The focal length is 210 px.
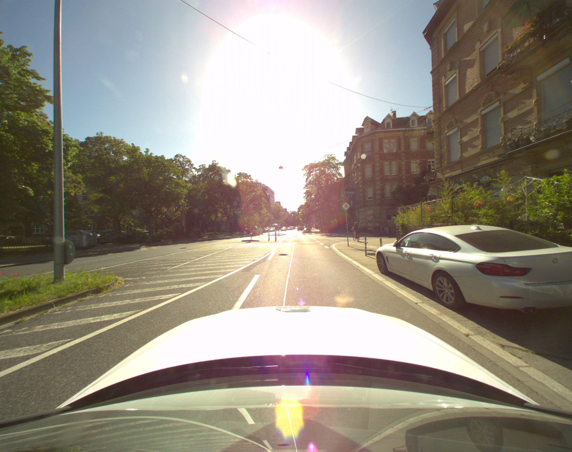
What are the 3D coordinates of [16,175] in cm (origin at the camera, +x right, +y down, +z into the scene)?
(-1799, -321, 1408)

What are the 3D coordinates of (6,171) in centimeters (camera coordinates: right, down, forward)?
(-1874, -351, 1417)

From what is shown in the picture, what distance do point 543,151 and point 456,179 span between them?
4.96 meters

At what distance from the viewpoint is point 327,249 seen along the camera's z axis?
13.3m

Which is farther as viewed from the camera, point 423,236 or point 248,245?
point 248,245

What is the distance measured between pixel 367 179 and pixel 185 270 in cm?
3241

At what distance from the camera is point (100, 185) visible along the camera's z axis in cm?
3204

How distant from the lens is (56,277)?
4.96 meters

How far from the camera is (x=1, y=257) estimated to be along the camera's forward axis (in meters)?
13.5

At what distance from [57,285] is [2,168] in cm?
1705

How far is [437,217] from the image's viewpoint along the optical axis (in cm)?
1143

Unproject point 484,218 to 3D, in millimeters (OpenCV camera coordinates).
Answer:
(7681, -246, 8462)

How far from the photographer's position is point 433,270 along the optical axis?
4289 millimetres

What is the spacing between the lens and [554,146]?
8.69 meters

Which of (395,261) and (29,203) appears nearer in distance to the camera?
(395,261)

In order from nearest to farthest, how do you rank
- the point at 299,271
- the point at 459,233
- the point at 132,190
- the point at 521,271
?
the point at 521,271, the point at 459,233, the point at 299,271, the point at 132,190

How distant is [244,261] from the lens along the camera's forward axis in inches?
360

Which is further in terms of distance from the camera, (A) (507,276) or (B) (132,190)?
(B) (132,190)

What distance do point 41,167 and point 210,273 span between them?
61.7 ft

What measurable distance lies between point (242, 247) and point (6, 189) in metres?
15.6

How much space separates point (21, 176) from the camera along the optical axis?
14891 mm

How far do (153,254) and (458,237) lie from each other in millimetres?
15217

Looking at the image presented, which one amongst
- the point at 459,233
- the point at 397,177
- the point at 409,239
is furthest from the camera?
the point at 397,177
